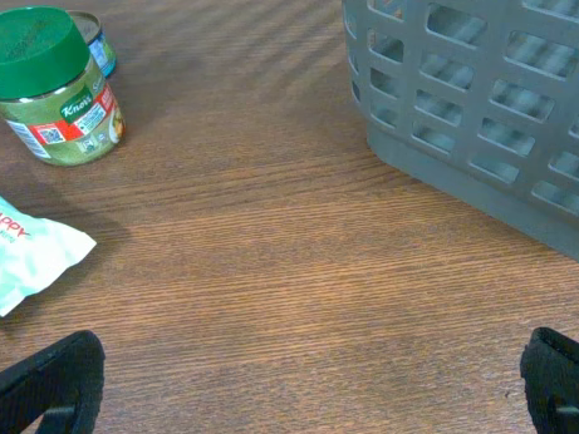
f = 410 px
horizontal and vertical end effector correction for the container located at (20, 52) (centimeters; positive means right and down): [-17.6, -5.1]
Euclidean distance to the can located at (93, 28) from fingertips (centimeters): 36.1
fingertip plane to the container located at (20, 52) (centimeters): 17.6
